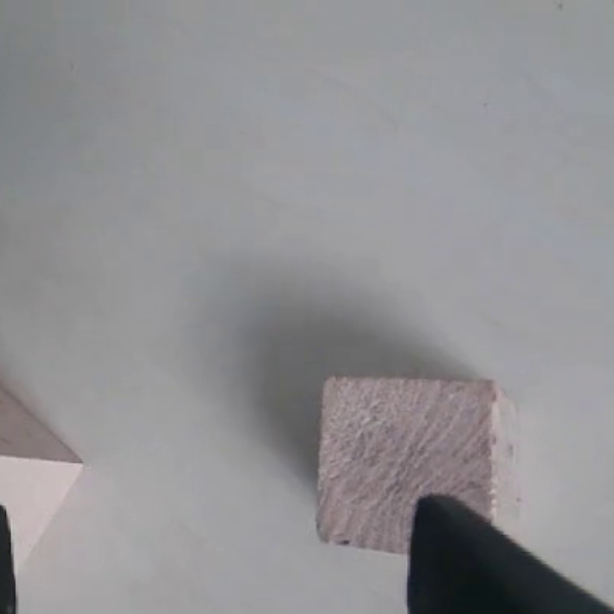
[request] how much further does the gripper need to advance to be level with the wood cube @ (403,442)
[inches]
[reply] Something like 3.7 inches.
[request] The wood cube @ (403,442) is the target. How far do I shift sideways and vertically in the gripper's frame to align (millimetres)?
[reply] Move 57 millimetres right and 30 millimetres down.
